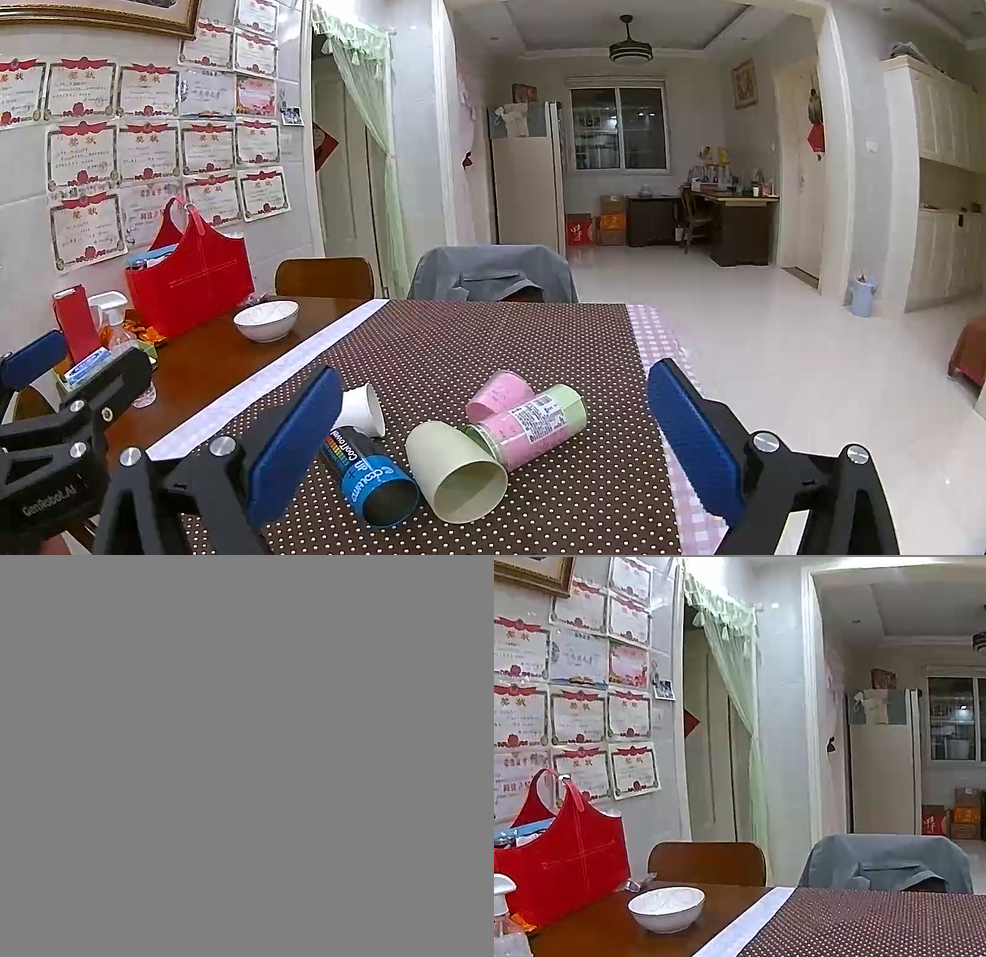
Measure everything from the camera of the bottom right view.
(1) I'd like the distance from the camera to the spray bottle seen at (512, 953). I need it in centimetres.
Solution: The depth is 48.5cm.
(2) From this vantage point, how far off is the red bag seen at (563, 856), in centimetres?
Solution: 94.1cm.
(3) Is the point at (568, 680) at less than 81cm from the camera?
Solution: no
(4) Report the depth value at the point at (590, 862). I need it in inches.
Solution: It's roughly 40.3in from the lens.
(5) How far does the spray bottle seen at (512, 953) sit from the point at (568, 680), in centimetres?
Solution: About 98.8cm apart.
